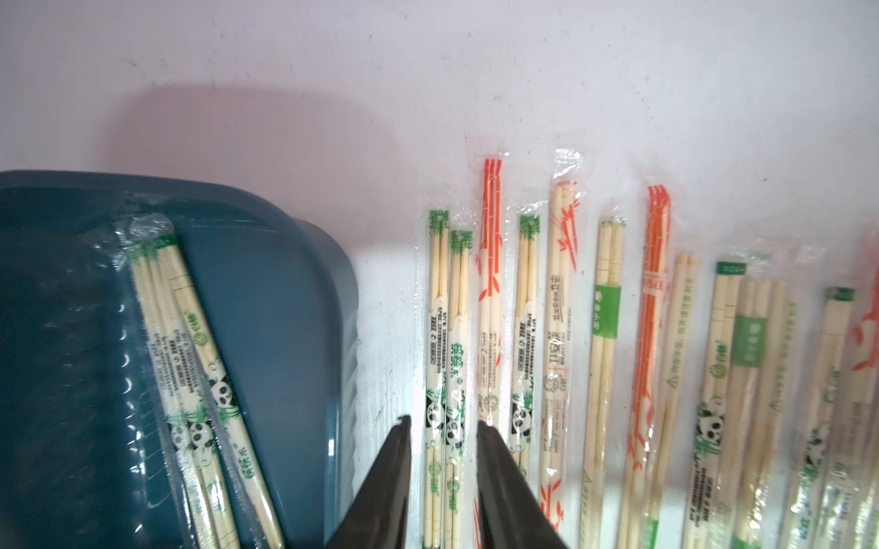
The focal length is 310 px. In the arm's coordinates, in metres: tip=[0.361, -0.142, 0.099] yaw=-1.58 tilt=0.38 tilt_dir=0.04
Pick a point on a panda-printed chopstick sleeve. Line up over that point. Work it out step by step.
Panda-printed chopstick sleeve: at (458, 361)
Spot straight below the gripper: (442, 351)
Gap right in the picture ~ 0.010 m
Gap up in the picture ~ -0.006 m
Picture right, in the arm's axes = (cos(yaw), sin(yaw)) = (cos(-1.58), sin(-1.58)) = (-0.009, -1.000)
Picture up, in the arm's axes = (-sin(yaw), cos(yaw)) = (1.000, -0.009)
Move = gap right * picture right + gap up * picture up = 0.010 * (-0.009, -1.000) + (-0.006) * (1.000, -0.009) = (-0.006, -0.010) m
Goal = tip + move = (0.361, -0.142) + (-0.006, -0.010) = (0.355, -0.152) m
Length of the move = sqrt((-0.006)**2 + (-0.010)**2) = 0.012 m
Lined up before the move (within 0.02 m)? 0.012 < 0.02, so yes
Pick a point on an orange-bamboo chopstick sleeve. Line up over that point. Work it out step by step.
Orange-bamboo chopstick sleeve: at (556, 351)
Spot straight below the gripper: (442, 351)
Gap right in the picture ~ 0.064 m
Gap up in the picture ~ 0.001 m
Picture right, in the arm's axes = (cos(yaw), sin(yaw)) = (cos(-1.58), sin(-1.58)) = (-0.009, -1.000)
Picture up, in the arm's axes = (-sin(yaw), cos(yaw)) = (1.000, -0.009)
Move = gap right * picture right + gap up * picture up = 0.064 * (-0.009, -1.000) + 0.001 * (1.000, -0.009) = (0.000, -0.064) m
Goal = tip + move = (0.361, -0.142) + (0.000, -0.064) = (0.361, -0.206) m
Length of the move = sqrt(0.000**2 + (-0.064)**2) = 0.064 m
Lined up before the move (within 0.02 m)? 0.064 >= 0.02, so no
